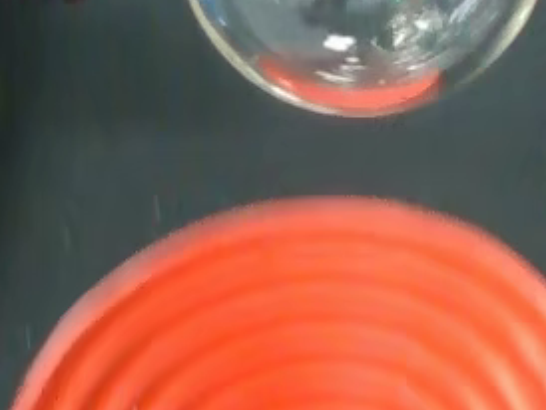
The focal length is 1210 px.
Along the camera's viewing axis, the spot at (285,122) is 29 cm out.
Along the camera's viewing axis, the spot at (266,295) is 21 cm out.
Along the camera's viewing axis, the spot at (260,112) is 29 cm out.
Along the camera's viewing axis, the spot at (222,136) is 29 cm out.
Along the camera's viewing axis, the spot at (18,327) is 28 cm out.
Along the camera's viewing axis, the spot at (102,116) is 30 cm out.
